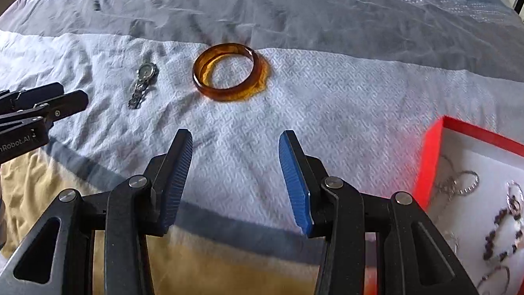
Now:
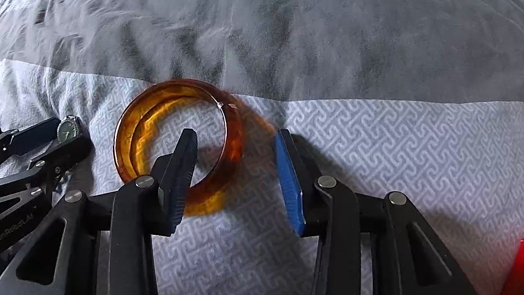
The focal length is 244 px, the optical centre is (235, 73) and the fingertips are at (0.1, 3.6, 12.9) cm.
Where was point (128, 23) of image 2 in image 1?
[192, 16]
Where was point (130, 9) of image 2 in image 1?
[187, 8]
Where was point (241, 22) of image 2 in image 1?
[259, 20]
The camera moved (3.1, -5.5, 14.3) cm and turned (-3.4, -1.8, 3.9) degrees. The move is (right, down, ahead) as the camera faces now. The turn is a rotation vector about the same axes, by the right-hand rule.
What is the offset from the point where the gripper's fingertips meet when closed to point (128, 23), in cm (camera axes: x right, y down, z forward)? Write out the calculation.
In image 1: (192, 16)
Lens distortion: too large to triangulate
Estimated depth: about 19.5 cm
Right of the camera: about -9.3 cm
Down from the camera: about -4.4 cm
Offset = (right, down, depth) - fingertips = (-9.3, -4.4, 19.5) - (0.1, 3.6, 12.9) = (-9.4, -8.0, 6.6) cm
Between the fingers? no
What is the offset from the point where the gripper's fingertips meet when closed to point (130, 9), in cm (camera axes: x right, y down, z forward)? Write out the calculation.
In image 1: (187, 8)
Lens distortion: too large to triangulate
Estimated depth: about 21.2 cm
Right of the camera: about -10.0 cm
Down from the camera: about -6.2 cm
Offset = (right, down, depth) - fingertips = (-10.0, -6.2, 21.2) - (0.1, 3.6, 12.9) = (-10.1, -9.8, 8.3) cm
Between the fingers? no
